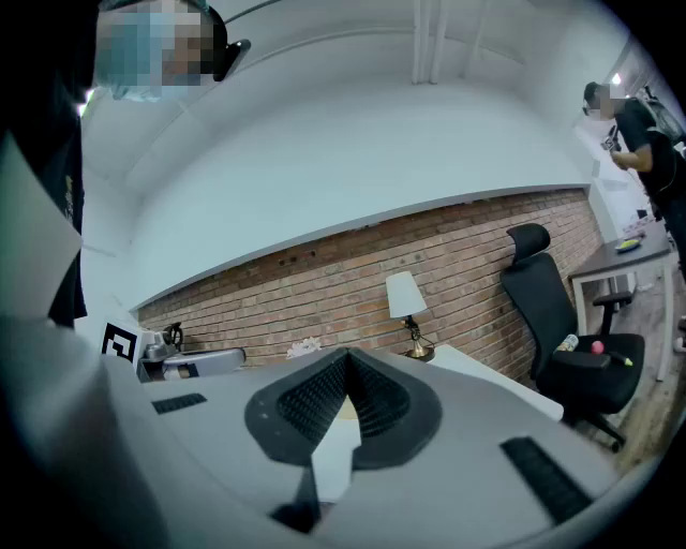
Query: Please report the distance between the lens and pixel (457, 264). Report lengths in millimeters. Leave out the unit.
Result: 757
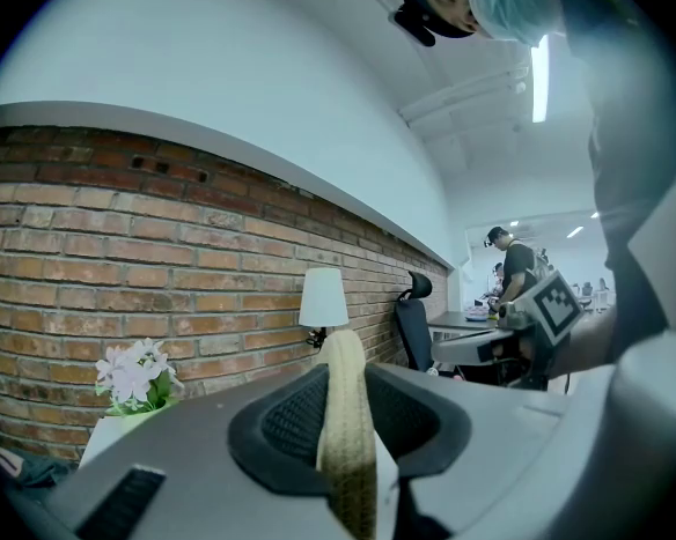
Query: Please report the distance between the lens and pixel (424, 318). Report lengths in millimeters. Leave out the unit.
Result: 1186
